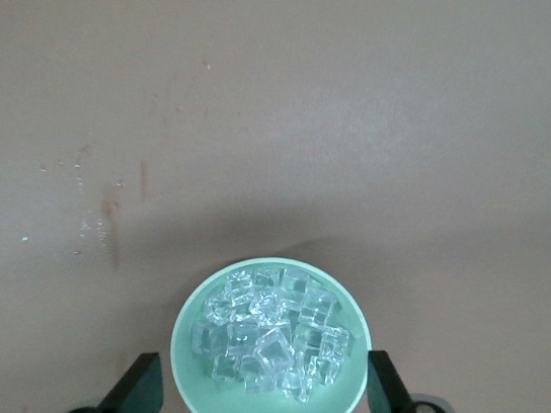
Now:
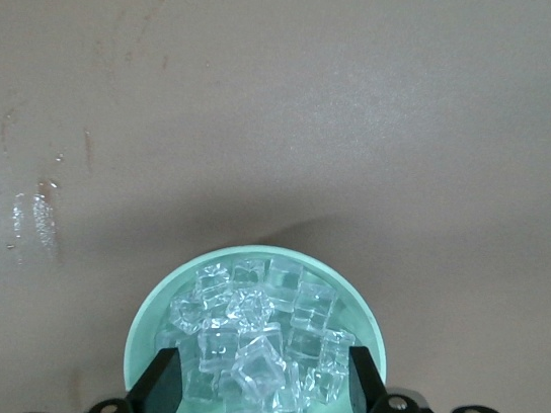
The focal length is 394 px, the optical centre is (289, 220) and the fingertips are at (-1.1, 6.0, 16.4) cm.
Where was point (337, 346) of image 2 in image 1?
[335, 339]
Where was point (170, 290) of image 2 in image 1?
[206, 290]
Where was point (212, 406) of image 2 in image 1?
[233, 385]
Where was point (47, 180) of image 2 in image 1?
[109, 201]
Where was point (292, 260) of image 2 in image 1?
[301, 270]
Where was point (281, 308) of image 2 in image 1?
[291, 307]
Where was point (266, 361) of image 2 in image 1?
[280, 346]
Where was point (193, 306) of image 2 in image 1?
[223, 303]
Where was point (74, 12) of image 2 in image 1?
[138, 74]
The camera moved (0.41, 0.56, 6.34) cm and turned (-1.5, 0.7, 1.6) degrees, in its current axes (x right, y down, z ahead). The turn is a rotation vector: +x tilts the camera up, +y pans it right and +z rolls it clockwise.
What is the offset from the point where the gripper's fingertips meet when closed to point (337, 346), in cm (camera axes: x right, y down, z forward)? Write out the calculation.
In image 1: (335, 339)
Lens distortion: small
Corrected for the turn = (335, 339) rotated by (1.5, -0.7, -1.6) degrees = (333, 326)
Disparity in y = 326 − 346 = -20 px
Pixels from centre = 326 − 220 = 106 px
Depth = (focal length × move down − pixels from centre × move ahead) / disparity = (394 × 0.56 − 106 × 6.34) / (-20) = (220.64 − 672.04) / (-20) = -451.4 / (-20) = 22.6 cm
Right of the camera = (x − centre x) × depth / focal length = (337 − 289) × 22.6 / 394 = 2.8 cm
Down from the camera = (y − centre y) × depth / focal length = (346 − 220) × 22.6 / 394 = 7.2 cm
Offset = (right, down, depth) − fingertips = (2.8, 7.2, 22.6) − (-1.1, 6.0, 16.4) = (3.9, 1.2, 6.2) cm
Is that point where the fingertips would close? no
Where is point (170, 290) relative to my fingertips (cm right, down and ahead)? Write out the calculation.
In image 1: (206, 290)
Lens distortion: small
Corrected for the turn = (206, 290) rotated by (1.5, -0.7, -1.6) degrees = (203, 282)
Disparity in x = 203 − 170 = 33 px
Pixels from centre = 203 − 289 = -86 px
Depth = (focal length × move right − pixels from centre × move ahead) / disparity = (394 × 0.41 − (-86) × 6.34) / 33 = (161.54 − (-545.24)) / 33 = 706.78 / 33 = 21.4 cm
Right of the camera = (x − centre x) × depth / focal length = (170 − 289) × 21.4 / 394 = -6.5 cm
Down from the camera = (y − centre y) × depth / focal length = (290 − 220) × 21.4 / 394 = 3.8 cm
Offset = (right, down, depth) − fingertips = (-6.5, 3.8, 21.4) − (-1.1, 6.0, 16.4) = (-5.4, -2.2, 5.0) cm
Is that point where the fingertips would close? no
